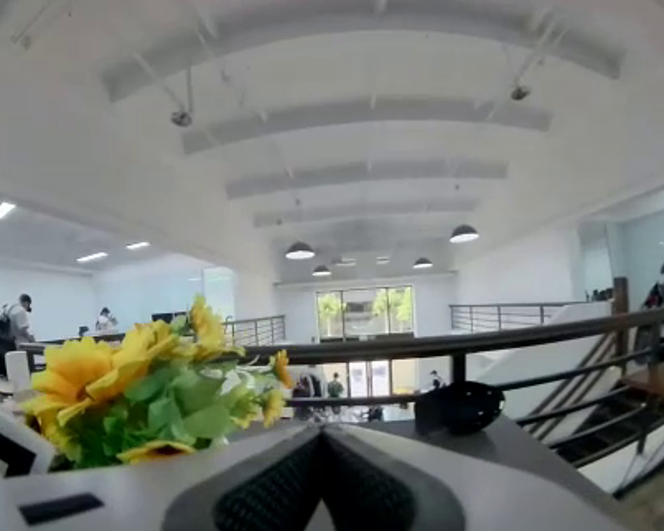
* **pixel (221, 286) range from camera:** 5.10 metres
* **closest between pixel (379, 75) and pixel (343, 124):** pixel (379, 75)
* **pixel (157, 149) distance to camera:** 2.74 metres
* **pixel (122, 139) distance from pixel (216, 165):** 1.47 metres
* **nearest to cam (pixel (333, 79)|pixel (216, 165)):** pixel (333, 79)
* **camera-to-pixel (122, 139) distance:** 2.23 metres
